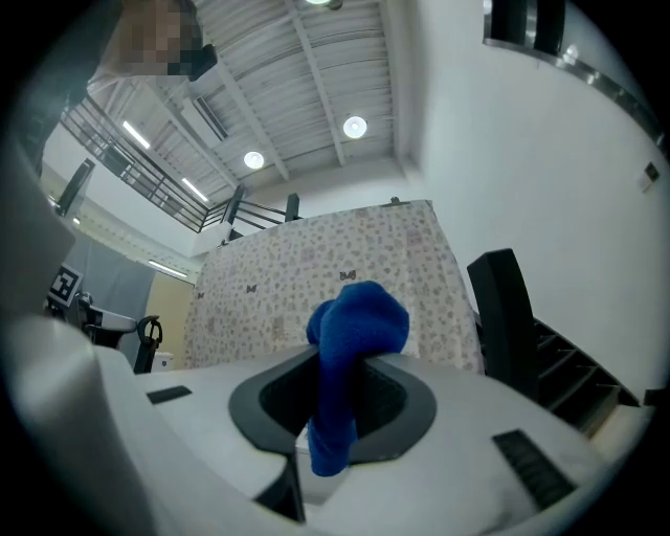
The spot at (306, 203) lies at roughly 3.59 m from the camera.
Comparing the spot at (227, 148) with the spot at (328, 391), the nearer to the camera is the spot at (328, 391).
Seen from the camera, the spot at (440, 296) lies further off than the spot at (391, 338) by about 0.56 m.
